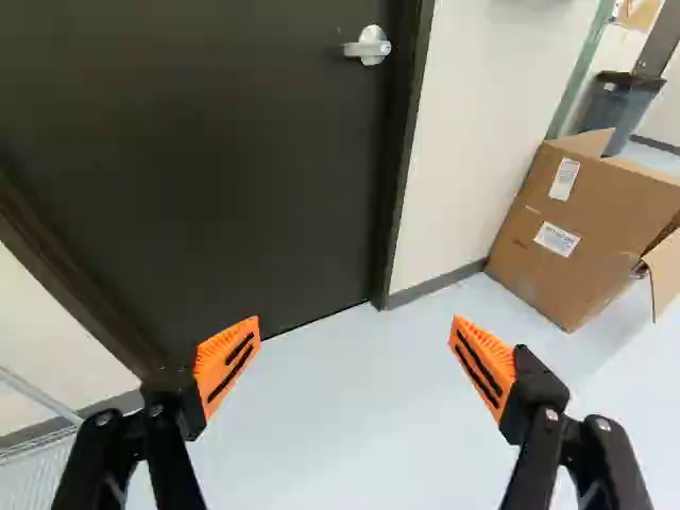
pixel (524, 157) depth (metres): 1.059
Euclidean pixel (292, 487)–pixel (524, 157) (metres): 1.527
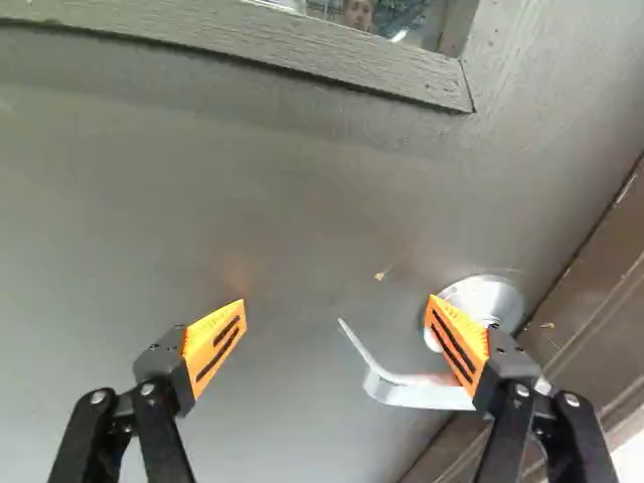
pixel (146, 325) depth (metres): 0.186
Euclidean pixel (146, 325)–pixel (135, 222) (metres): 0.087
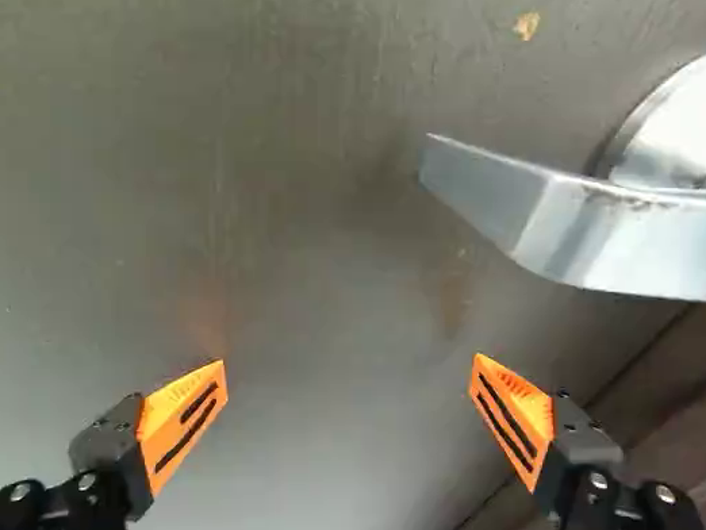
pixel (172, 171) depth (metres): 0.120
Euclidean pixel (69, 486)–pixel (41, 498) (metres): 0.009
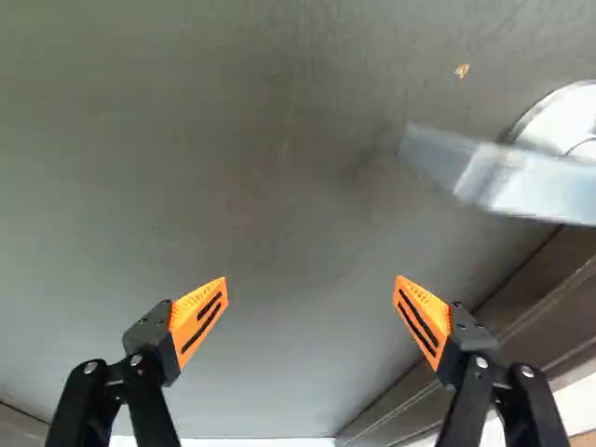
pixel (356, 295) depth (metres): 0.249
Euclidean pixel (480, 106)–pixel (356, 295) (metres): 0.195
